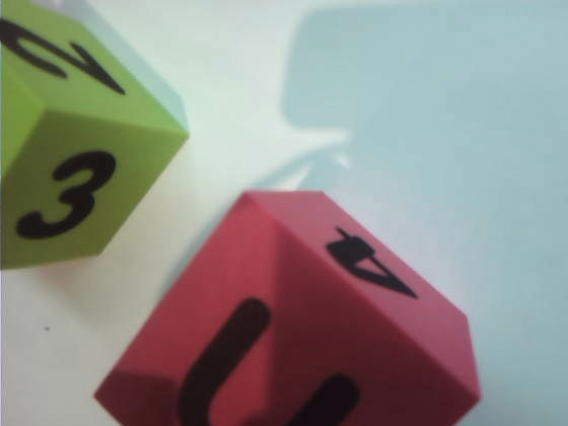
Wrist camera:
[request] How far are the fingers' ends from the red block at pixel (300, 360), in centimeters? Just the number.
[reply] 2.6
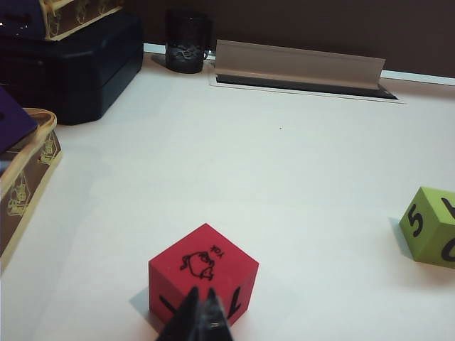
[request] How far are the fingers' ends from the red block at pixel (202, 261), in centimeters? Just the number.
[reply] 10.9
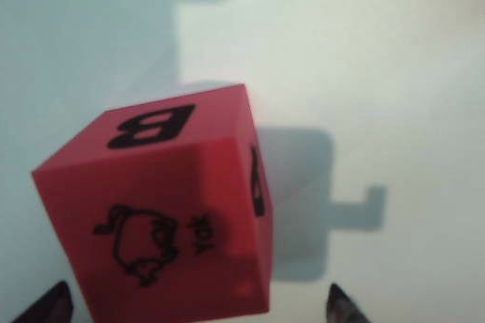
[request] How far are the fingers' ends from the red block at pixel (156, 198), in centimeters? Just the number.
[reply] 2.4
